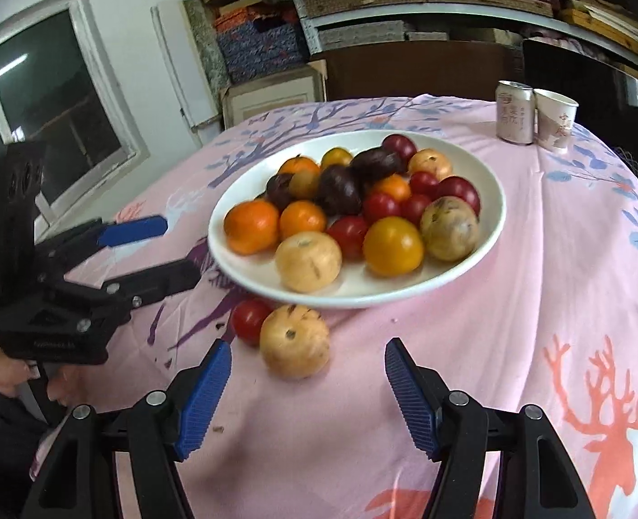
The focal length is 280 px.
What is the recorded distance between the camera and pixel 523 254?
171 millimetres

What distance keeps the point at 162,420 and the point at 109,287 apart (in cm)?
7.5

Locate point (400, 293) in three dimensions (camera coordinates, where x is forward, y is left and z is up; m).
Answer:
(0.136, -0.041, -0.017)

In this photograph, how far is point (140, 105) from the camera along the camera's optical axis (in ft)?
3.38

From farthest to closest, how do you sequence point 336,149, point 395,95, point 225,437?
1. point 395,95
2. point 336,149
3. point 225,437

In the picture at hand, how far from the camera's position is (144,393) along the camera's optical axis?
157 mm

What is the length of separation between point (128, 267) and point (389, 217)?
11.99 inches

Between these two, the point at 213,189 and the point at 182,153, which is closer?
the point at 213,189

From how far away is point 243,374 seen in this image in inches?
6.27

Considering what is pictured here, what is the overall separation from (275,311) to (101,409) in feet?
0.57

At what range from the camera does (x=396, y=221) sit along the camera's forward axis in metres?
0.17

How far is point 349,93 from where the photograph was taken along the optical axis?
3.626 ft

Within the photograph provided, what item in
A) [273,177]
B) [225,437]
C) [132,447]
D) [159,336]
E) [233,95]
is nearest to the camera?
[132,447]

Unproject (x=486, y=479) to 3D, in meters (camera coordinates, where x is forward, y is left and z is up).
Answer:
(0.080, -0.079, -0.100)

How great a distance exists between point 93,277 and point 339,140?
0.37 m

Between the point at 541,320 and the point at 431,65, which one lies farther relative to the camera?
the point at 431,65

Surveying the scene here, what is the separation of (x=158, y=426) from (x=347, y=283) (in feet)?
0.48

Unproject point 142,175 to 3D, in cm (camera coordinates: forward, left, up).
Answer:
(115.8, 88.3, 43.3)

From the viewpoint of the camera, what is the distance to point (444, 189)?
0.19 m

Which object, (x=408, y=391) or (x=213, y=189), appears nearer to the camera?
(x=408, y=391)

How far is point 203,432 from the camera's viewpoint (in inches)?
2.93

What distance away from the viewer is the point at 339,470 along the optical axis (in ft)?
0.34

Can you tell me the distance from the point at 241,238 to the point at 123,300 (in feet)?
0.36
